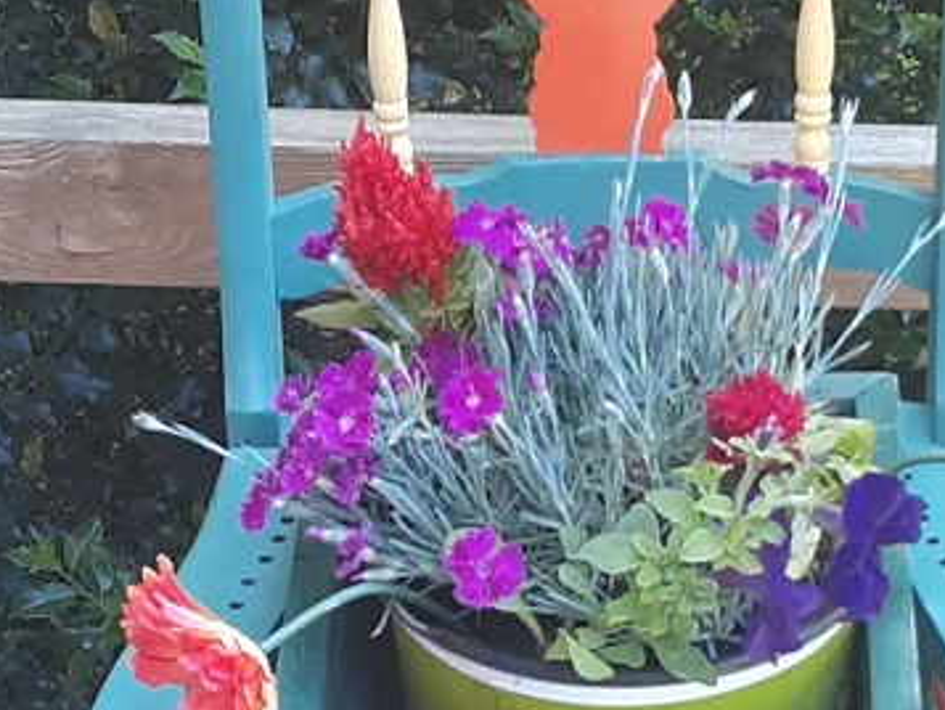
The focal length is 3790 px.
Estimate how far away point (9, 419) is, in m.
2.271
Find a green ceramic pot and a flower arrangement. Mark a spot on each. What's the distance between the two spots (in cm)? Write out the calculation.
Green ceramic pot: pixel (623, 703), depth ≈ 155.2 cm
Flower arrangement: pixel (594, 438), depth ≈ 157.7 cm
Difference in the image plane ≈ 11.0 cm
Depth difference = 157.7 − 155.2 = 2.5 cm
Straight-line distance = √(difference in the image plane² + depth difference²) = √(11.0² + 2.5²) = 11.3 cm
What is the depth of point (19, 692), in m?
2.393
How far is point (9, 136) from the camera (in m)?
1.940
